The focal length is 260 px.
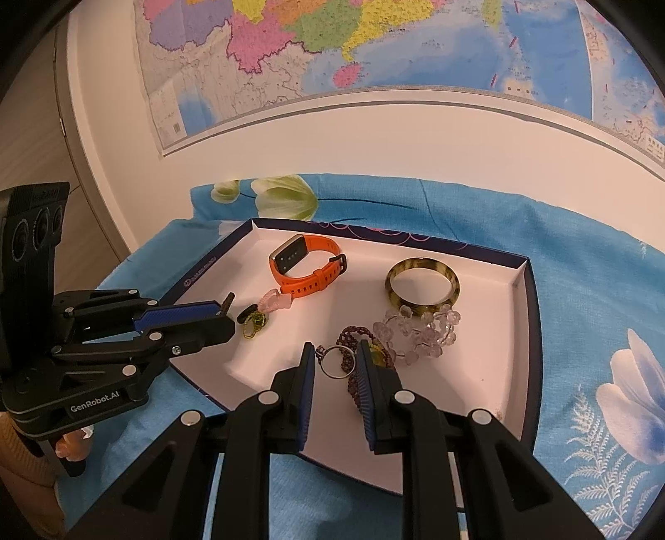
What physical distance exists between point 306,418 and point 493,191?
28.2 centimetres

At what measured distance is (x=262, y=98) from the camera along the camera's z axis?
0.275 m

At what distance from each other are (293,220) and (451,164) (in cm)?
18.7

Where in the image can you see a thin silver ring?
(333, 364)

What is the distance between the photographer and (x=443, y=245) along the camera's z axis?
200 millimetres

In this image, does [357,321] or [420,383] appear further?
[357,321]

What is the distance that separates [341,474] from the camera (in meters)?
0.091

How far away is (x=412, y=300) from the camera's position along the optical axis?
19.4 centimetres

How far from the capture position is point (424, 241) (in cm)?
20.7

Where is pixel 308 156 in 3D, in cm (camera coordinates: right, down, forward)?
(-3.6, -18.0, 31.7)

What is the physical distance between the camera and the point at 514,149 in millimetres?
186

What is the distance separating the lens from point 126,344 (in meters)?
0.090

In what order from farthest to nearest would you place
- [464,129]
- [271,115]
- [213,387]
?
[271,115] → [464,129] → [213,387]

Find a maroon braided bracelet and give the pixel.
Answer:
(348, 339)

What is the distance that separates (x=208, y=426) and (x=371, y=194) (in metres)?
0.284

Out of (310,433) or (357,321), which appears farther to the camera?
(357,321)

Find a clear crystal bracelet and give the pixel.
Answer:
[420, 332]

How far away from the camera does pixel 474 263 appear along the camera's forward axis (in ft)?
0.632

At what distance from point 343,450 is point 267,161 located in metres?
0.382

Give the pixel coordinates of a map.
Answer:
(374, 50)

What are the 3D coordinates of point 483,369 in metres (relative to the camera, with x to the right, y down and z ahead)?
(0.098, 0.054, 0.140)
